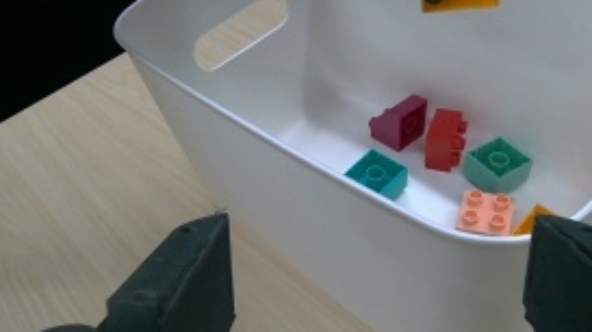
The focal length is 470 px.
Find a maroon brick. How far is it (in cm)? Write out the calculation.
Location: (400, 122)
Opposite edges: (376, 139), (425, 111)
Size in pixels = √((425 − 376)² + (139 − 111)²) = 56 px
Physical size ≈ 4.2 cm
Distance = focal length × physical size / size in pixels = 470 × 4.2 / 56 = 35.2 cm
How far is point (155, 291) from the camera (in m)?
0.069
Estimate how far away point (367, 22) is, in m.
0.351
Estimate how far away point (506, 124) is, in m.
0.326
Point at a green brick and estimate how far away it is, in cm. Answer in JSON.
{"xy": [497, 161], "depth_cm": 32.3}
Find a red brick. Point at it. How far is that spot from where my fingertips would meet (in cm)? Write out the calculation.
Where the fingertips would meet: pixel (374, 239), depth ≈ 11.2 cm
Red brick: pixel (443, 139), depth ≈ 32.2 cm
Forward = object depth − fingertip depth = 32.2 − 11.2 = 21.0 cm
Right of the fingertips ≈ 6.3 cm
Down from the fingertips ≈ -5.6 cm
Distance = √(forward² + right² + down²) = √(21.0² + 6.3² + (-5.6)²) = 22.6 cm
